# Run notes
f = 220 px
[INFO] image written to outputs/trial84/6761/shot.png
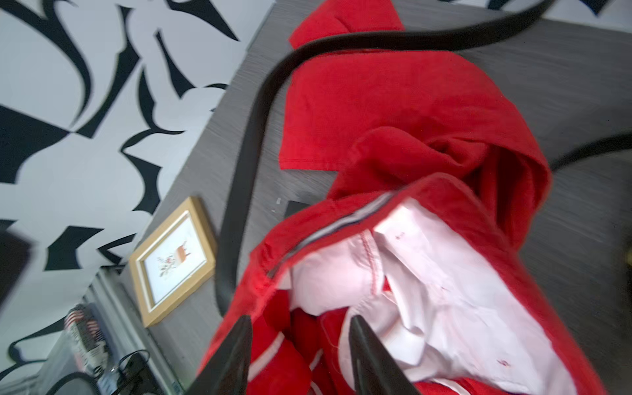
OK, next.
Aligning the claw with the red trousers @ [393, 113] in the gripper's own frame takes 4.3 in right and 2.1 in up.
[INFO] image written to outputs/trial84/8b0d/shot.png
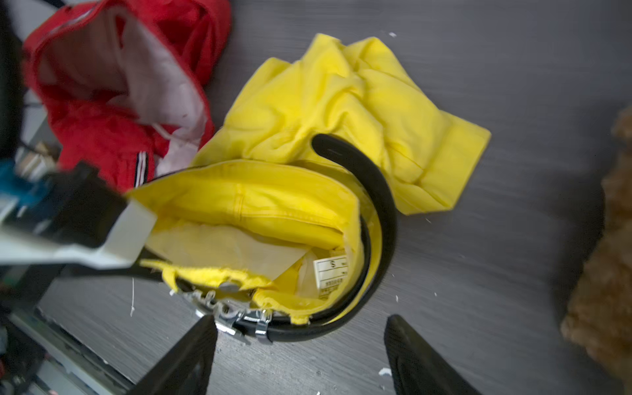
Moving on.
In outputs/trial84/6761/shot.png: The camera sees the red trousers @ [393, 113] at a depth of 11.0 in.
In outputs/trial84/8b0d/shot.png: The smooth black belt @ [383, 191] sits 6.8 in from the gripper's fingertips.
